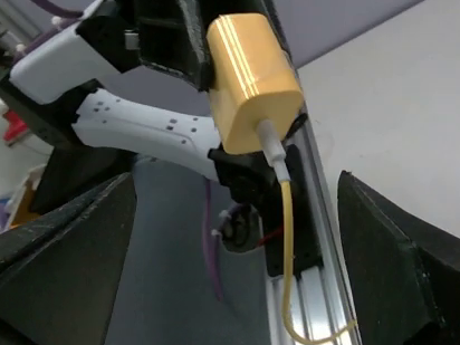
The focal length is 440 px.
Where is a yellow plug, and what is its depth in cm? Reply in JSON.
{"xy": [257, 87], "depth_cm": 16.1}
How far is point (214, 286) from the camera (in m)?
0.560
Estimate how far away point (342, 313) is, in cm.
45.4
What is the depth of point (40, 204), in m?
0.925
